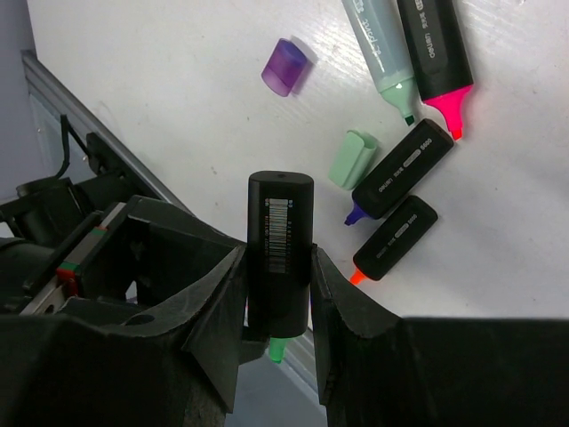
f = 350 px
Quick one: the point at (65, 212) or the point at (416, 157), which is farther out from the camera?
point at (65, 212)

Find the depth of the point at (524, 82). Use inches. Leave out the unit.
6.9

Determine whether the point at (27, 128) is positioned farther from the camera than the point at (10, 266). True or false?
true

